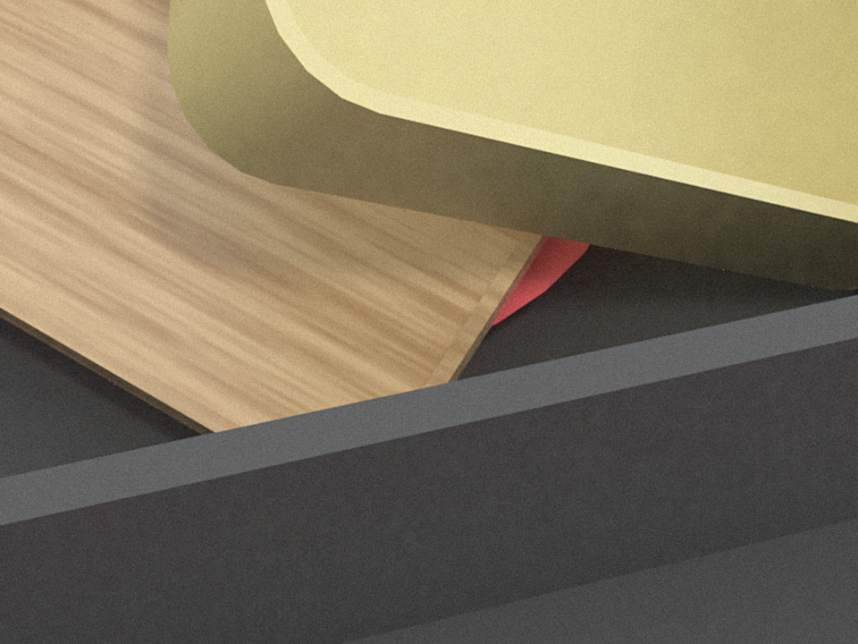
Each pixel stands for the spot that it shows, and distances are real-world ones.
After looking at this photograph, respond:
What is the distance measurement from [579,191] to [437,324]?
9.2cm

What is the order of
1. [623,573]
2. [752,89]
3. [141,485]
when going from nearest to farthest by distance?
[141,485] < [623,573] < [752,89]

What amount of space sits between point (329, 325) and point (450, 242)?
55mm

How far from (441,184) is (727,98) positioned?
153 mm

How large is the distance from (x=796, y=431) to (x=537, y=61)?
157 millimetres

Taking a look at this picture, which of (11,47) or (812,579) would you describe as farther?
(11,47)

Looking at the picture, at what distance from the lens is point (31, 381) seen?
477 millimetres

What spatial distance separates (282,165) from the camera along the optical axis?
1.220 ft

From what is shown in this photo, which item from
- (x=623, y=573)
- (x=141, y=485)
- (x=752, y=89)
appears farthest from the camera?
(x=752, y=89)

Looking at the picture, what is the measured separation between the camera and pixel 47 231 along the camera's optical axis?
47.4 centimetres

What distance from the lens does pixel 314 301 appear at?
463 millimetres

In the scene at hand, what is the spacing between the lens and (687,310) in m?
0.503

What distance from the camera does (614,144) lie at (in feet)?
1.484

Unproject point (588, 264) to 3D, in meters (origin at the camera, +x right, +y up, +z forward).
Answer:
(0.062, 0.023, 0.511)

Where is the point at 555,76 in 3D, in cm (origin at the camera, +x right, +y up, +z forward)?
(4.3, 8.3, 44.5)

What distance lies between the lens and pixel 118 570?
0.323m

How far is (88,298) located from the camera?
462mm

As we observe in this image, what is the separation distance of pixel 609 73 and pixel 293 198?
123 mm

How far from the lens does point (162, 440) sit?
0.469 meters

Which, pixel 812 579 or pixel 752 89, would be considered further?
pixel 752 89

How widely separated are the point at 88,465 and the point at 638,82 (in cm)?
25.9

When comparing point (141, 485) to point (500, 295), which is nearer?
point (141, 485)

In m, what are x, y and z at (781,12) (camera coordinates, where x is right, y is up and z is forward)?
(0.137, 0.120, 0.509)
